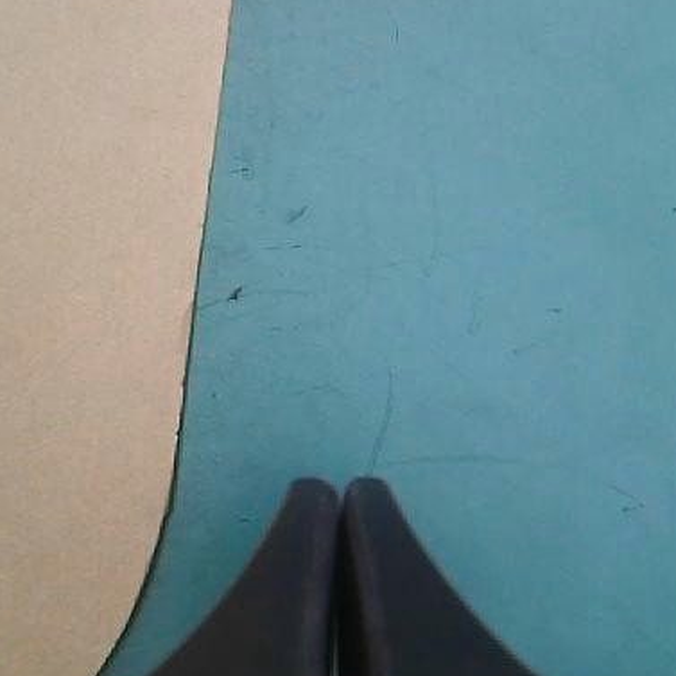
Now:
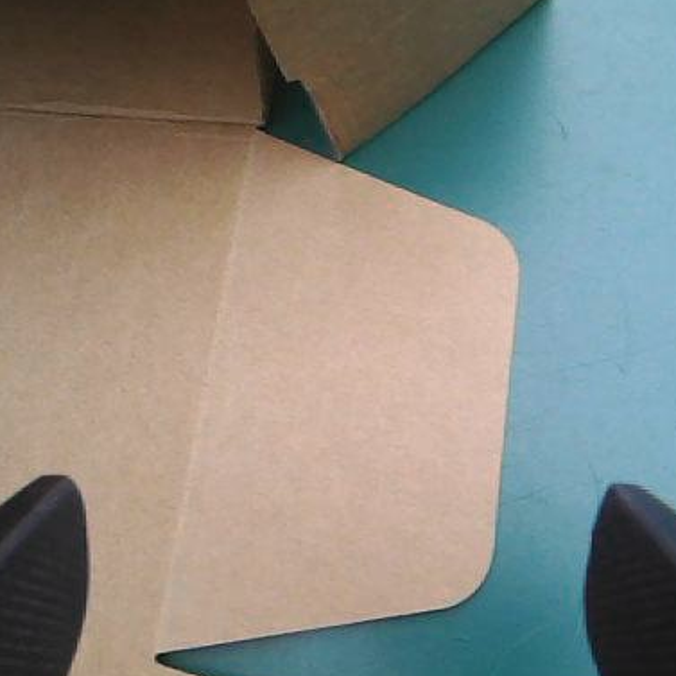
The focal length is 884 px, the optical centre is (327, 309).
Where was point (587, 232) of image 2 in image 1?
[408, 134]
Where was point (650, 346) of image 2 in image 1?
[454, 251]
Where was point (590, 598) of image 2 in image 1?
on the gripper
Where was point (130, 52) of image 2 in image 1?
out of view
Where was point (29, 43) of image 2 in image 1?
out of view
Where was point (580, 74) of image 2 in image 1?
out of view
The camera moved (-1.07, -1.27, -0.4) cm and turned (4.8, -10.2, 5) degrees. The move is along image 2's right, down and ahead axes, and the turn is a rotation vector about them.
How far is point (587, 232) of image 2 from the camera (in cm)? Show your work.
In image 1: (408, 134)
Lens distortion: small
With the camera's turn undone = (408, 134) rotated by (-4.8, 10.2, -5) degrees = (556, 192)
Shift in y = 192 - 232 = -40 px
Pixels from centre = 192 - 309 = -117 px
Depth = (focal length × move down - pixels from centre × move ahead) / shift = (884 × (-1.27) - (-117) × (-0.4)) / (-40) = (-1122.68 - 46.8) / (-40) = -1169.48 / (-40) = 29.2 cm
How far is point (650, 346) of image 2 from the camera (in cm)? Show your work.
In image 1: (454, 251)
Lens distortion: small
With the camera's turn undone = (454, 251) rotated by (-4.8, 10.2, -5) degrees = (617, 306)
Shift in y = 306 - 346 = -40 px
Pixels from centre = 306 - 309 = -3 px
Depth = (focal length × move down - pixels from centre × move ahead) / shift = (884 × (-1.27) - (-3) × (-0.4)) / (-40) = (-1122.68 - 1.2) / (-40) = -1123.88 / (-40) = 28.1 cm
